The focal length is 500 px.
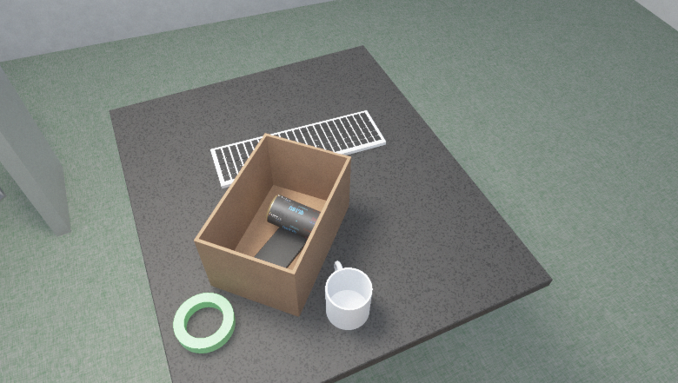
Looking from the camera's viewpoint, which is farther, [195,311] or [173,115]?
[173,115]

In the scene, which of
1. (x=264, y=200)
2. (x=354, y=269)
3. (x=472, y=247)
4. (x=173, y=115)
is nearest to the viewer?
(x=354, y=269)

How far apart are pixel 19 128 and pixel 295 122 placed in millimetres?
1145

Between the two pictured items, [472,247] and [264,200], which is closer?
[472,247]

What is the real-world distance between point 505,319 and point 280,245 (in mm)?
1107

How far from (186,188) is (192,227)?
0.121 metres

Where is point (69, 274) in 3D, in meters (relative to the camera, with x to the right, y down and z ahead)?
(-1.042, 0.319, 1.938)

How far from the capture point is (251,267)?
91.0 centimetres

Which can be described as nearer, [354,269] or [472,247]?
[354,269]

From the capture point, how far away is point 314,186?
3.814 ft

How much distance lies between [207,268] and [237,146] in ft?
1.299

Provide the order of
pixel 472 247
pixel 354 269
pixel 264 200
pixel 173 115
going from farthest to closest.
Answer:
pixel 173 115
pixel 264 200
pixel 472 247
pixel 354 269

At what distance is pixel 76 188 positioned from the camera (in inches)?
86.95

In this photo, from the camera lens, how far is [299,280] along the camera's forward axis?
36.23 inches

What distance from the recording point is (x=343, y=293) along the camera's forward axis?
40.65 inches

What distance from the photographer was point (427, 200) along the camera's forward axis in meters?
1.196

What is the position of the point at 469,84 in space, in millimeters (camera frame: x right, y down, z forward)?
(707, -579, 2696)

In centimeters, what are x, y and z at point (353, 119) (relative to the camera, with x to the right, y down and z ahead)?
(3.9, -19.5, 134.8)

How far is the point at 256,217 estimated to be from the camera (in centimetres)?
115.4

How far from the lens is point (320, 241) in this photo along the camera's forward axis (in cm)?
99.3

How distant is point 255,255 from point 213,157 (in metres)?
0.317

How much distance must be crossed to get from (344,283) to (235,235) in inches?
10.24

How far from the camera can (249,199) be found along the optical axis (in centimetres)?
110.0
